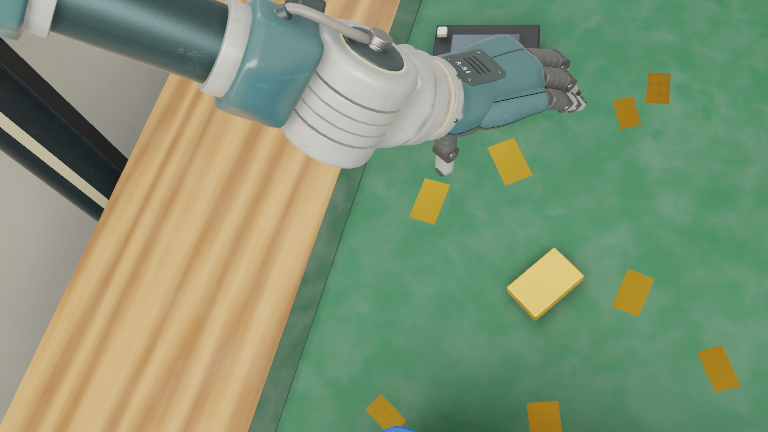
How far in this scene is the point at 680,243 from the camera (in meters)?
0.746

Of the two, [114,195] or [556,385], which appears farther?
[114,195]

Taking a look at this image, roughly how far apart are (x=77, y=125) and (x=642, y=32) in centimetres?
88.0

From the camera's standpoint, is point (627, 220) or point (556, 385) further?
point (627, 220)

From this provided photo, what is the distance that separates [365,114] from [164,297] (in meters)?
0.524

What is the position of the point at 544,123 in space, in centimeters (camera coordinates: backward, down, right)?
(-83.8, -11.2, 19.3)

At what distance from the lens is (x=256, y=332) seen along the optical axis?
799 mm

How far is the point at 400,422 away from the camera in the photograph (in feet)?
2.367

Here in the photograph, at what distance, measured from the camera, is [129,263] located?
869mm

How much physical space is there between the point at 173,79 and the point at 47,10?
0.662 metres

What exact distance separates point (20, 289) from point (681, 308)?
1308 millimetres

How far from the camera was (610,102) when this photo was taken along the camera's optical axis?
32.80 inches

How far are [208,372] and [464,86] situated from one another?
1.564 feet

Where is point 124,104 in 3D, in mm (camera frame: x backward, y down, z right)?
(-1665, -267, -622)

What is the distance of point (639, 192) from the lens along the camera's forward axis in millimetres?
779

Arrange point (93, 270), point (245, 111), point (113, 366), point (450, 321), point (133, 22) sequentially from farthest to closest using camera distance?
point (93, 270)
point (113, 366)
point (450, 321)
point (245, 111)
point (133, 22)

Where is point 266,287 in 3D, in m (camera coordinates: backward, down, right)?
(-0.820, 0.084, -0.139)

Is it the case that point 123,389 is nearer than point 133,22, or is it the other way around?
point 133,22

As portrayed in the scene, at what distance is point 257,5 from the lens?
0.387 m

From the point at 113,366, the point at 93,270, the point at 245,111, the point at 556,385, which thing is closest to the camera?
the point at 245,111

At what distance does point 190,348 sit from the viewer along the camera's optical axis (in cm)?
80.5

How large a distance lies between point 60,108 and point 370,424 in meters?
0.744

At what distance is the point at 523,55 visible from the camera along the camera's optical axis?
532mm
